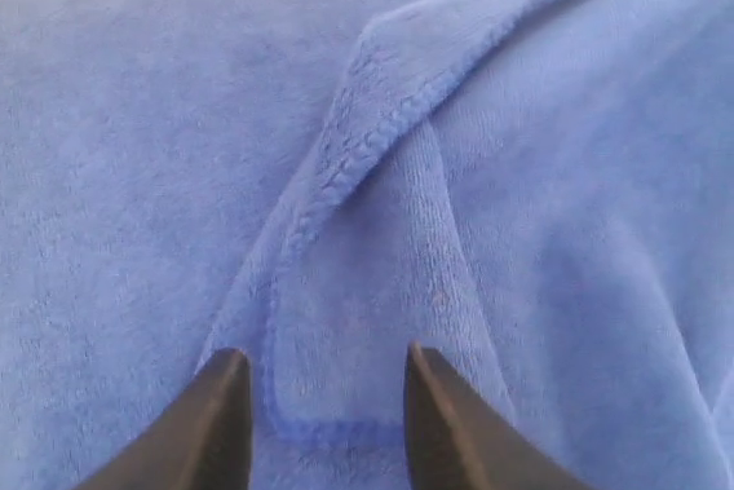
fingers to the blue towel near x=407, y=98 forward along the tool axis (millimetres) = 73
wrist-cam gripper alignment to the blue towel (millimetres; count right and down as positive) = (23, -43)
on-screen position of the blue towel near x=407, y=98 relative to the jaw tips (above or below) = above
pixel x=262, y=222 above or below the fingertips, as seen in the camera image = above
